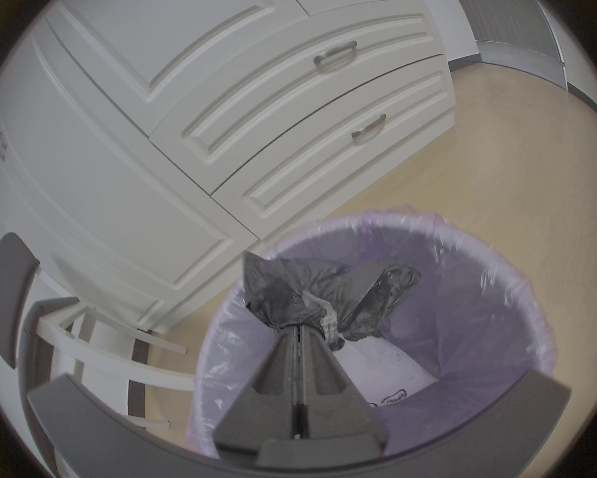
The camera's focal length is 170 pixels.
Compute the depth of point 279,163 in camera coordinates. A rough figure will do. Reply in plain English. The z-distance from the camera to point 279,163 is 14 inches.
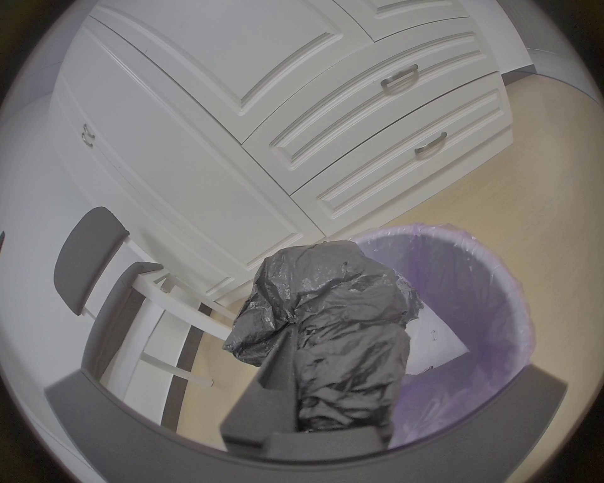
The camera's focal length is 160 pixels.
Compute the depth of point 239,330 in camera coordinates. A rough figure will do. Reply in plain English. The z-distance from the camera to point 239,330 is 3 inches.
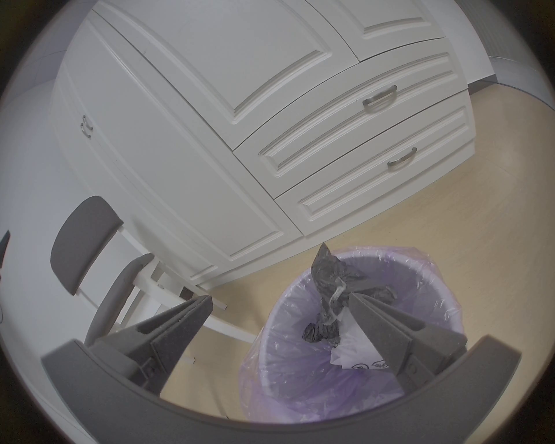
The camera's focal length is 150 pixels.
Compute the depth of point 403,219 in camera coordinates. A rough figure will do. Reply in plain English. The z-distance from the camera to point 403,219 is 16 inches.
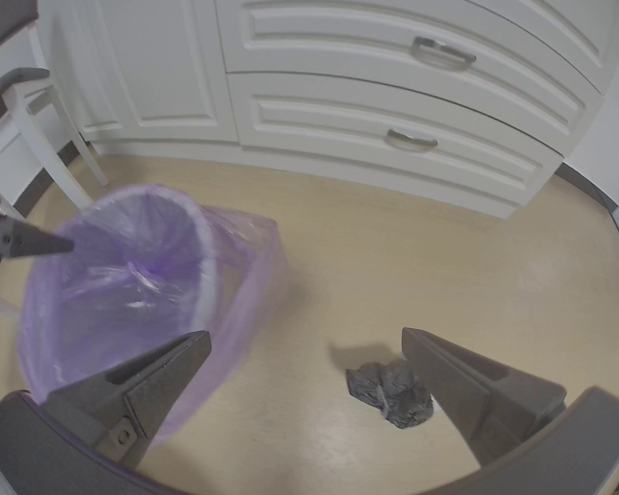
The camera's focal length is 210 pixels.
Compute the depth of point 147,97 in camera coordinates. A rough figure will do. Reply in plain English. The z-distance from the camera to point 147,97 is 15 inches.
